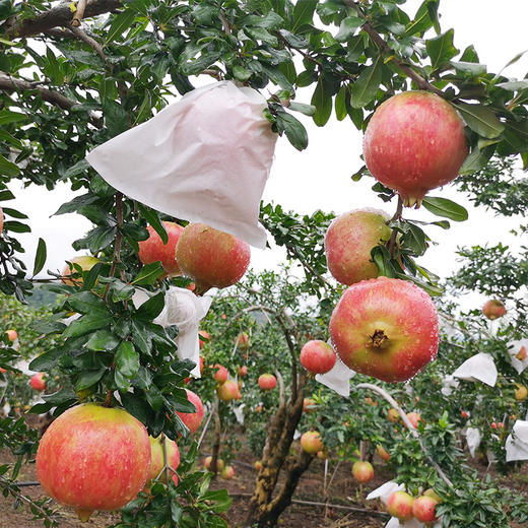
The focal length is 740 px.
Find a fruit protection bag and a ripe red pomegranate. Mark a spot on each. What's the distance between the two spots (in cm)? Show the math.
Fruit protection bag: at (198, 160), depth ~ 72.8 cm
Ripe red pomegranate: at (414, 144), depth ~ 67.4 cm
Difference across the image ~ 20.2 cm
Depth difference = 72.8 - 67.4 = 5.4 cm
Straight-line distance = sqrt(difference across the image**2 + depth difference**2) = sqrt(20.2**2 + 5.4**2) = 20.9 cm
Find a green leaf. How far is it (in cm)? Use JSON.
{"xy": [480, 120], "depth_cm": 67.1}
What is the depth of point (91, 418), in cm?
67.2
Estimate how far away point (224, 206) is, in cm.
74.6
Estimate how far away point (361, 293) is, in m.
0.691
